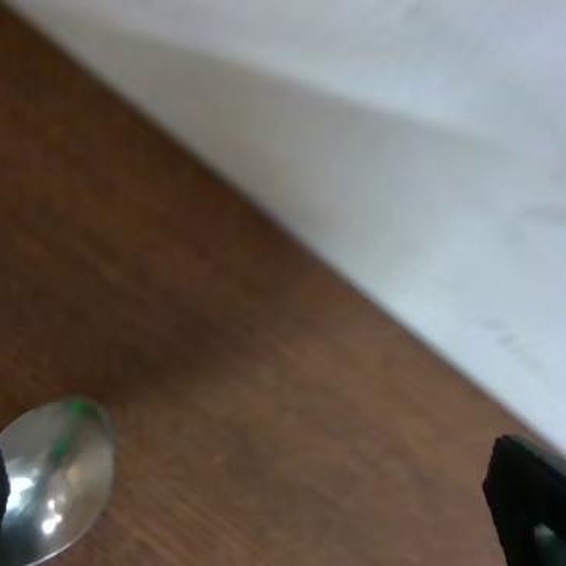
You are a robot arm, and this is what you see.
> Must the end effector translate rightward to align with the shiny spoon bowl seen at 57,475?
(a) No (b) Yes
a
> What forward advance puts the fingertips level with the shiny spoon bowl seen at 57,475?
0.3 in.
